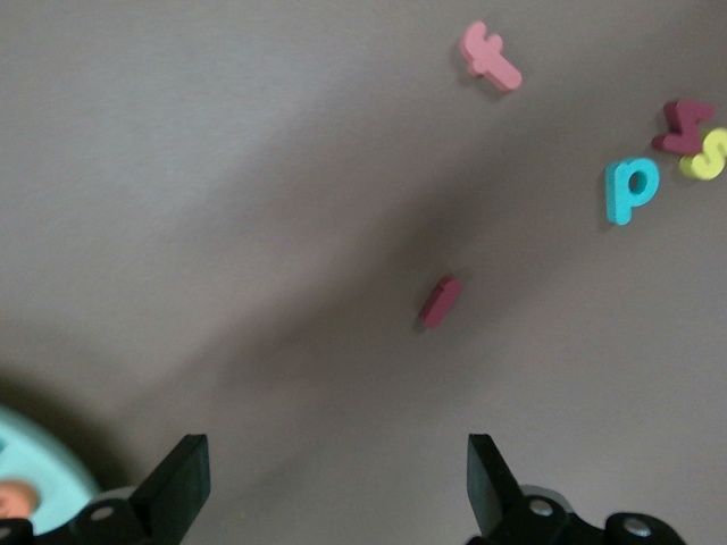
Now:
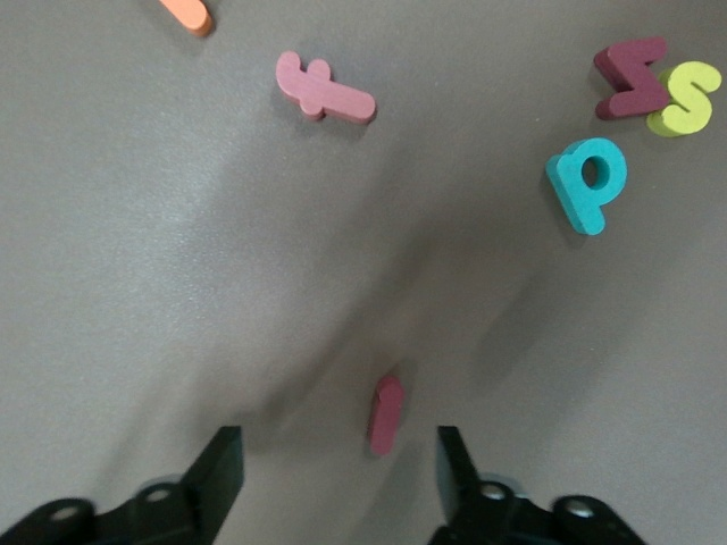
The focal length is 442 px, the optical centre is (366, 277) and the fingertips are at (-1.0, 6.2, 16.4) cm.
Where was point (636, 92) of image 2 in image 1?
[683, 137]
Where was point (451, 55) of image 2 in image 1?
[578, 66]
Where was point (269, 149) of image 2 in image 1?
[434, 86]
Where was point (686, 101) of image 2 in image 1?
[710, 156]
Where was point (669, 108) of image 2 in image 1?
[698, 156]
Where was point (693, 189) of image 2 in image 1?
[690, 218]
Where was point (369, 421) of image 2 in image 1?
[426, 303]
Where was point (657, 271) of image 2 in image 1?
[647, 265]
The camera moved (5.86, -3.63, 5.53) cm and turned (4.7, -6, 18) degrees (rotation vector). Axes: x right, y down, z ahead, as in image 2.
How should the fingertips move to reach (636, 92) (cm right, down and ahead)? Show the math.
In image 1: (683, 137)
Lens distortion: small
With the camera's turn undone = (683, 137) rotated by (-4.7, 6, -18) degrees = (688, 65)
Disparity in x = 688 - 636 = 52 px
Pixels from centre = 688 - 366 = 322 px
Depth = (focal length * move right - pixels from centre * move ahead) / disparity = (442 * 5.86 - 322 * 5.53) / 52 = (2590.12 - 1780.66) / 52 = 809.46 / 52 = 15.6 cm
Right of the camera = (x - centre x) * depth / focal length = (636 - 366) * 15.6 / 442 = 9.5 cm
Down from the camera = (y - centre y) * depth / focal length = (92 - 277) * 15.6 / 442 = -6.5 cm
Offset = (right, down, depth) - fingertips = (9.5, -6.5, 15.6) - (-1.0, 6.2, 16.4) = (10.5, -12.7, -0.8) cm
If I closed now, would that point be between the fingertips? no
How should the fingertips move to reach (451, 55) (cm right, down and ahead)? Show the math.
In image 1: (578, 66)
Lens distortion: small
With the camera's turn undone = (578, 66) rotated by (-4.7, 6, -18) degrees = (554, 38)
Disparity in x = 554 - 451 = 103 px
Pixels from centre = 554 - 366 = 188 px
Depth = (focal length * move right - pixels from centre * move ahead) / disparity = (442 * 5.86 - 188 * 5.53) / 103 = (2590.12 - 1039.64) / 103 = 1550.48 / 103 = 15.1 cm
Right of the camera = (x - centre x) * depth / focal length = (451 - 366) * 15.1 / 442 = 2.9 cm
Down from the camera = (y - centre y) * depth / focal length = (55 - 277) * 15.1 / 442 = -7.6 cm
Offset = (right, down, depth) - fingertips = (2.9, -7.6, 15.1) - (-1.0, 6.2, 16.4) = (3.9, -13.8, -1.3) cm
If I closed now, would that point be between the fingertips? no
